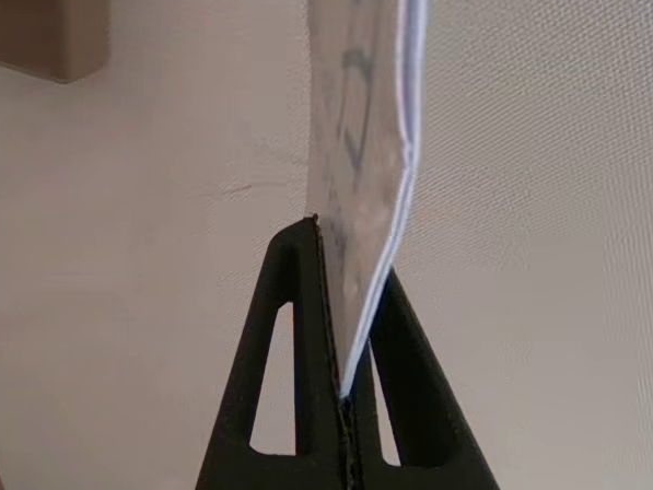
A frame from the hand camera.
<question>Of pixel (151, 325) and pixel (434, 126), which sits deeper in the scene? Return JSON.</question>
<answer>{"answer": "pixel (151, 325)"}</answer>
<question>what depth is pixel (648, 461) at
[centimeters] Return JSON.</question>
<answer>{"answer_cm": 29.0}</answer>
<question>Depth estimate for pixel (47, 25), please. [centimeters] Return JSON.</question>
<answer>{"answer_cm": 19.1}</answer>
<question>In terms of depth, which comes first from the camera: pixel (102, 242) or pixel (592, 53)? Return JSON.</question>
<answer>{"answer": "pixel (592, 53)"}</answer>
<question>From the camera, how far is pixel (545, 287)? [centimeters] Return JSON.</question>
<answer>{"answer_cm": 24.1}</answer>
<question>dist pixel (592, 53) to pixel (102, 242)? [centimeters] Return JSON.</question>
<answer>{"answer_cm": 19.1}</answer>
